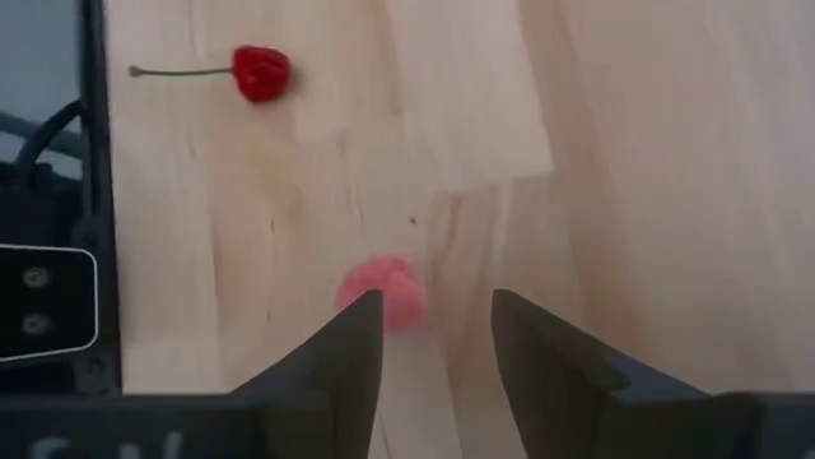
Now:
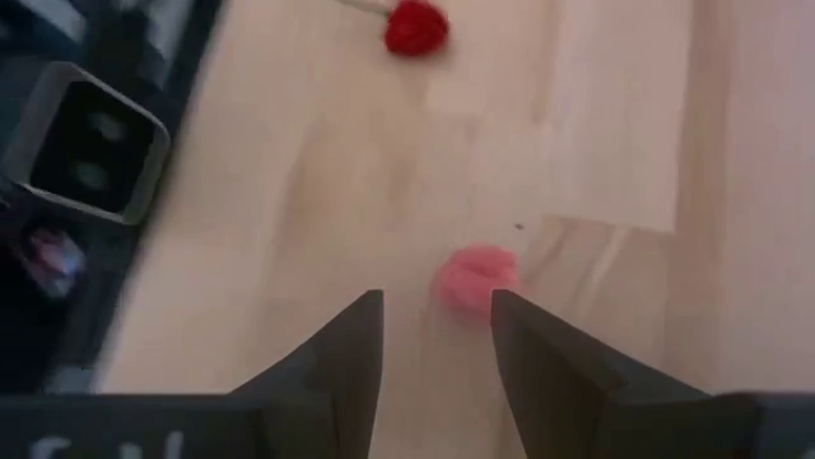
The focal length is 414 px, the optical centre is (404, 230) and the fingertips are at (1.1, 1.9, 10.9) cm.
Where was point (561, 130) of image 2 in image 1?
[420, 113]
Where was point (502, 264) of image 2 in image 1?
[388, 271]
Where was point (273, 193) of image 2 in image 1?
[201, 267]
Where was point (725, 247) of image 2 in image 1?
[609, 162]
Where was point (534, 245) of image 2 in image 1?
[431, 232]
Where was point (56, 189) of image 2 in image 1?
[22, 350]
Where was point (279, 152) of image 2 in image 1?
[193, 228]
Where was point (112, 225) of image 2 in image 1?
[85, 352]
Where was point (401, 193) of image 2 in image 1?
[302, 226]
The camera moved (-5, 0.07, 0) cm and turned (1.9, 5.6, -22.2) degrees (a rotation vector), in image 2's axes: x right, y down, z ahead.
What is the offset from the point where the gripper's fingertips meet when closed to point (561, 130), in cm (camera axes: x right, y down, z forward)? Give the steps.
In image 1: (420, 113)
Lens distortion: small
With the camera's turn undone = (420, 113) rotated by (-1.9, -5.6, 22.2) degrees = (420, 135)
Shift in x = 420 - 561 = -141 px
Pixels from centre = 420 - 404 = 16 px
Depth = (focal length · move right - pixels from centre · move ahead) / shift = (414 · (-5) - 16 · 0) / (-141) = (-2070 - 0) / (-141) = -2070 / (-141) = 14.7 cm
Right of the camera = (x - centre x) · depth / focal length = (561 - 404) · 14.7 / 414 = 5.6 cm
Down from the camera = (y - centre y) · depth / focal length = (130 - 230) · 14.7 / 414 = -3.6 cm
From the fingertips = (right, down, depth) - fingertips = (5.6, -3.6, 14.7) - (1.1, 1.9, 10.9) = (4.5, -5.5, 3.8) cm
Would the fingertips close on that exact spot? no
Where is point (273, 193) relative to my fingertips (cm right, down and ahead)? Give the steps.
In image 1: (201, 267)
Lens distortion: small
With the camera's turn undone = (201, 267) rotated by (-1.9, -5.6, 22.2) degrees = (147, 191)
Shift in x = 147 - 273 = -126 px
Pixels from centre = 147 - 404 = -257 px
Depth = (focal length · move right - pixels from centre · move ahead) / shift = (414 · (-5) - (-257) · 0) / (-126) = (-2070 - 0) / (-126) = -2070 / (-126) = 16.4 cm
Right of the camera = (x - centre x) · depth / focal length = (273 - 404) · 16.4 / 414 = -5.2 cm
Down from the camera = (y - centre y) · depth / focal length = (193 - 230) · 16.4 / 414 = -1.5 cm
From the fingertips = (right, down, depth) - fingertips = (-5.2, -1.5, 16.4) - (1.1, 1.9, 10.9) = (-6.3, -3.4, 5.5) cm
Would the fingertips close on that exact spot? no
